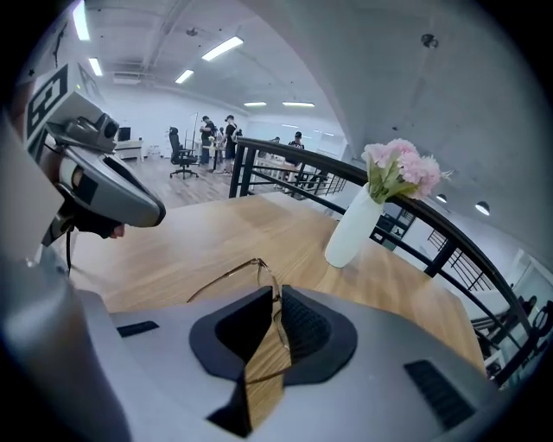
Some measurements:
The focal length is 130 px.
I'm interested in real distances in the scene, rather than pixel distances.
The spot at x=200, y=163 to the spot at x=278, y=116, how far? Tell me briefly.
Around 357 cm, point to point.

Camera-to-spot at x=158, y=186 range? Answer in a sentence.
It's about 191 cm away.

Pick the nearer of the spot at x=365, y=276 and the spot at x=168, y=260. Tell me briefly.
Closer: the spot at x=168, y=260

What's the range from the camera to the spot at x=200, y=163? Tell me briefly.
363 cm.

Which has the larger depth value, the spot at x=208, y=147 or the spot at x=278, y=116? Answer in a sentence.
The spot at x=278, y=116 is farther.

Camera distance of the spot at x=365, y=247? Tell me briefly.
43 cm.

Measure how far the spot at x=168, y=260 and the spot at x=158, y=186 are from each other. Tell me briefly.
roughly 279 cm

Say how far the spot at x=365, y=276 is from the spot at x=365, y=247. Tell me briefly.
About 18 cm, straight-line.

